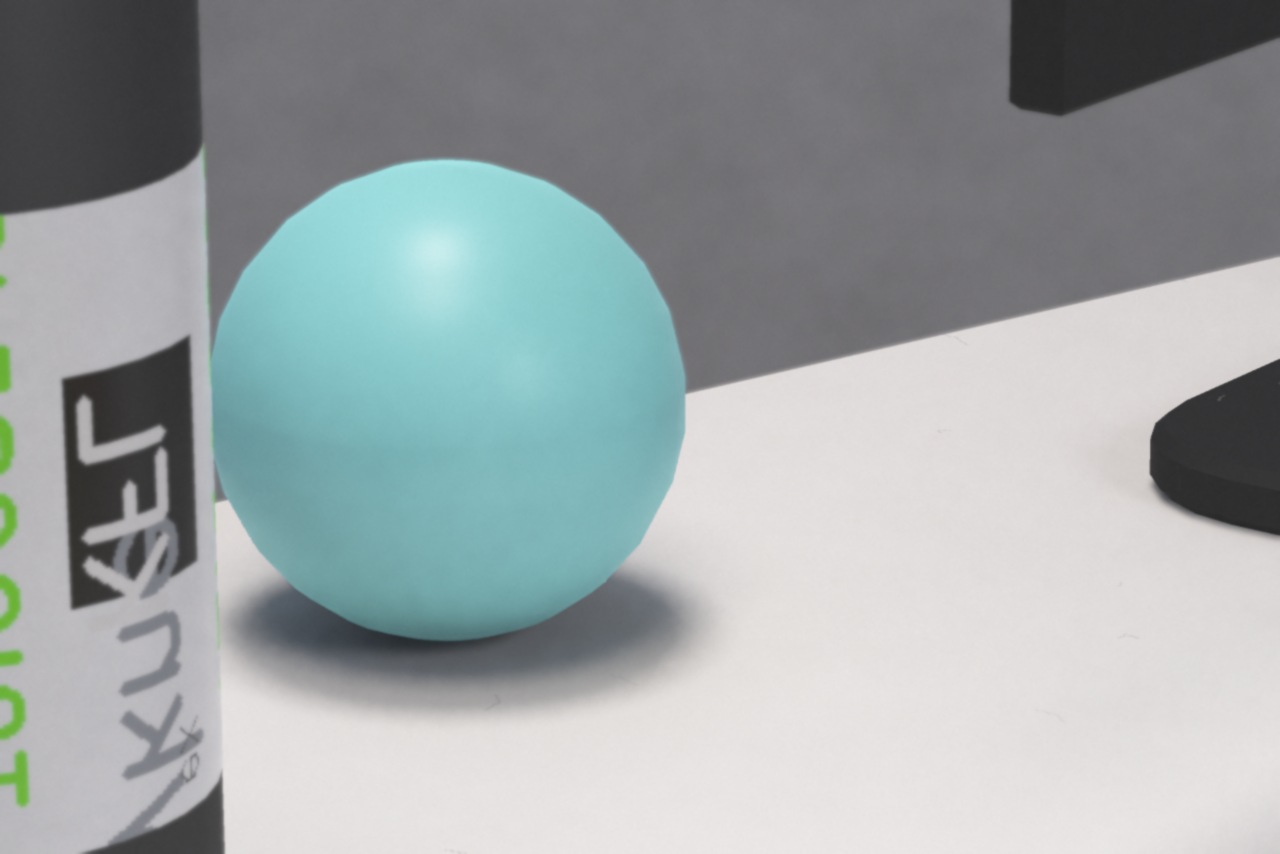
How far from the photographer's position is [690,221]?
325.6cm

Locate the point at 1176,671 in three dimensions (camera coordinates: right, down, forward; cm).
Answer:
(7.7, 3.5, 76.9)

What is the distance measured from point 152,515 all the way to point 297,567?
16.7cm

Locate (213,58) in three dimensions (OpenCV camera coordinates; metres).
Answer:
(-0.257, -0.222, 3.215)

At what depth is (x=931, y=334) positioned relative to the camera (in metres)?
3.283

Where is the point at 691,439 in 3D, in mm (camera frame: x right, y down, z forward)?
(8, 2, 874)

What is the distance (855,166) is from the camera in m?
3.249

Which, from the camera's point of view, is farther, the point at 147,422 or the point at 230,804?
the point at 230,804

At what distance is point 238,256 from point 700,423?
2386mm

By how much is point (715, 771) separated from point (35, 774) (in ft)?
0.519

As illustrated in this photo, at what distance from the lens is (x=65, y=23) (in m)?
0.572

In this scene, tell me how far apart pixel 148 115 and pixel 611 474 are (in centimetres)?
18.2

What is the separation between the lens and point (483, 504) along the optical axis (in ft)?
2.449

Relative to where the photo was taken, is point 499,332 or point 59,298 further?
point 499,332

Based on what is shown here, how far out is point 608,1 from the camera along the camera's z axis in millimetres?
3212

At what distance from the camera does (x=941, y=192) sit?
3256 mm

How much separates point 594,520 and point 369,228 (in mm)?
52

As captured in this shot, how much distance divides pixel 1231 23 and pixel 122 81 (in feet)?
0.544

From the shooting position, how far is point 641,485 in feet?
2.499

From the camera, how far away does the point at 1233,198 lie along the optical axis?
3.263 meters

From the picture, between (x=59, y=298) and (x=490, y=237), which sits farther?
(x=490, y=237)
